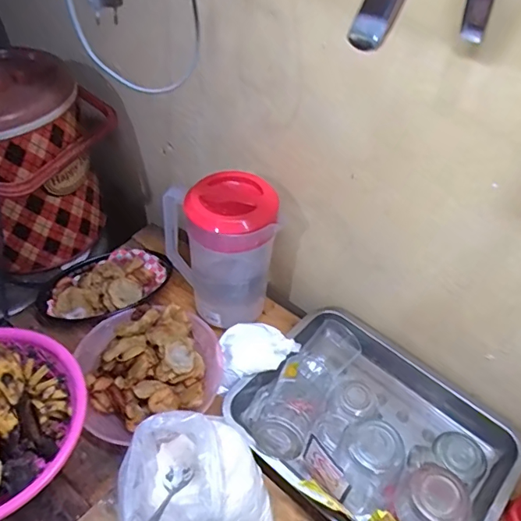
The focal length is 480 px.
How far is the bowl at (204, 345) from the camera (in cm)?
69.9
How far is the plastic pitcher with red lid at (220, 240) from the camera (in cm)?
73.9
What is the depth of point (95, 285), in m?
0.781
